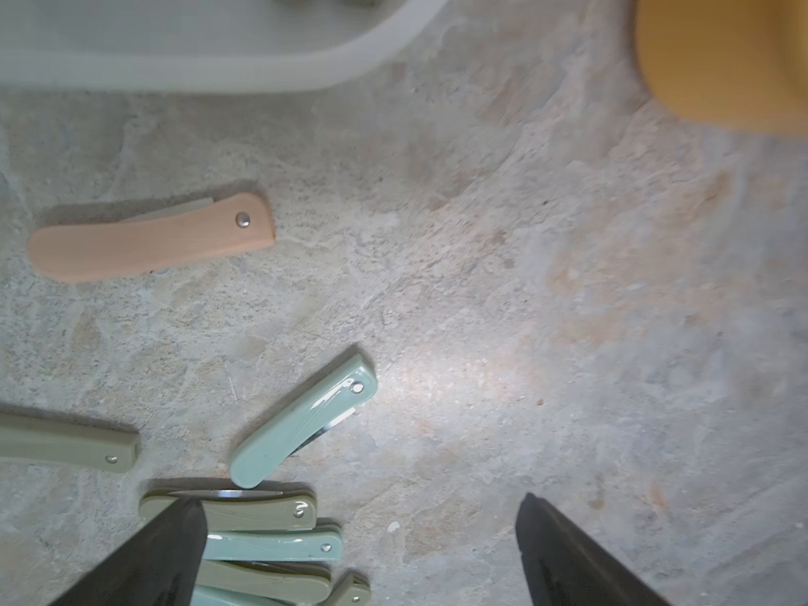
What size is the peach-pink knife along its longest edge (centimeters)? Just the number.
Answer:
9.9
